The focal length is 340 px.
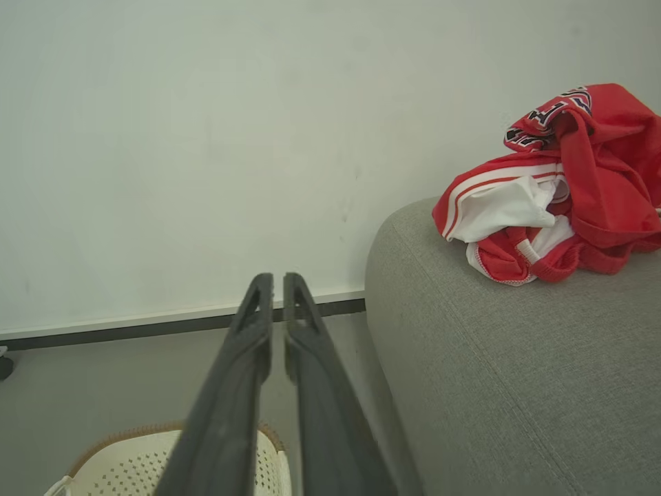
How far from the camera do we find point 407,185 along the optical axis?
0.684 m

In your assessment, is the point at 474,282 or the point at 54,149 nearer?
the point at 474,282

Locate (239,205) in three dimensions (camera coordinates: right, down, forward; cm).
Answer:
(-18.2, -8.6, 66.5)

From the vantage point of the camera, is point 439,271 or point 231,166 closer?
point 439,271

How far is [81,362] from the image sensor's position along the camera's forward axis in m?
0.723

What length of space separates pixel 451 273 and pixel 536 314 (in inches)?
3.88

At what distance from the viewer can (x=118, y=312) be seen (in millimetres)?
748

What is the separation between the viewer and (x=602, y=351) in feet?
0.858

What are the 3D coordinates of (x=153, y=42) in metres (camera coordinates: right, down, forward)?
(-0.287, -0.336, 0.529)

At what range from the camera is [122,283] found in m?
0.716

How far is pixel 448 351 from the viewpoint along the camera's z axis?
33.5 centimetres

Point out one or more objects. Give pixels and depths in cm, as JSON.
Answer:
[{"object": "seat", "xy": [538, 371], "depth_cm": 26.7}, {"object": "basket", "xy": [138, 462], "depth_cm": 44.0}, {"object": "clothing", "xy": [571, 187], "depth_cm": 31.2}]

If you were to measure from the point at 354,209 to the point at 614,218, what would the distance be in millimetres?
440

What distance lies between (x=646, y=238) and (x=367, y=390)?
46.5 centimetres

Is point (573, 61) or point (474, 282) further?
point (573, 61)

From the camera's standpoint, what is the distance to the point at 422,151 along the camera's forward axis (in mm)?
658

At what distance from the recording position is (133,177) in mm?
617

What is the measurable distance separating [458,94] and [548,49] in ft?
0.505
